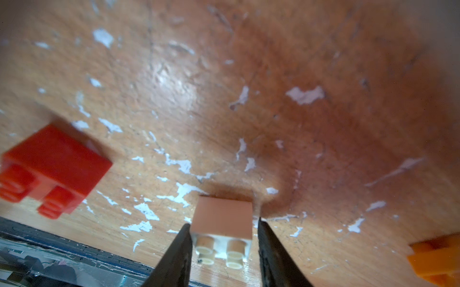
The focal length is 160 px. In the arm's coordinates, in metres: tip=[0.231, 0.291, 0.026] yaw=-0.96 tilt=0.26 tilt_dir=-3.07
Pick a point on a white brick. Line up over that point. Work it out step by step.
White brick: at (222, 216)
Going straight down, the gripper lands at: (226, 231)
Gap right in the picture: about -0.003 m
Gap up in the picture: about 0.017 m
Picture right, in the arm's axes = (cos(yaw), sin(yaw)) = (cos(-0.96), sin(-0.96)) = (0.574, -0.819)
Picture up, in the arm's axes = (-sin(yaw), cos(yaw)) = (0.819, 0.574)
Move = gap right * picture right + gap up * picture up = -0.003 * (0.574, -0.819) + 0.017 * (0.819, 0.574) = (0.012, 0.012) m
New position = tip + move = (0.231, 0.291) + (0.012, 0.012) = (0.243, 0.303) m
Distance to move = sqrt(0.012^2 + 0.012^2) = 0.017 m
Already lined up (within 0.02 m)? 0.017 < 0.02, so yes
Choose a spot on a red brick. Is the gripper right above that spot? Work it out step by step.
Red brick: at (54, 164)
Going straight down, the gripper lands at: (226, 231)
Gap right in the picture: about -0.075 m
Gap up in the picture: about 0.048 m
Picture right, in the arm's axes = (cos(yaw), sin(yaw)) = (cos(-0.96), sin(-0.96)) = (0.574, -0.819)
Picture up, in the arm's axes = (-sin(yaw), cos(yaw)) = (0.819, 0.574)
Move = gap right * picture right + gap up * picture up = -0.075 * (0.574, -0.819) + 0.048 * (0.819, 0.574) = (-0.004, 0.089) m
New position = tip + move = (0.231, 0.291) + (-0.004, 0.089) = (0.227, 0.380) m
Distance to move = sqrt((-0.004)^2 + 0.089^2) = 0.089 m
Lined up (within 0.02 m)? 0.089 >= 0.02, so no
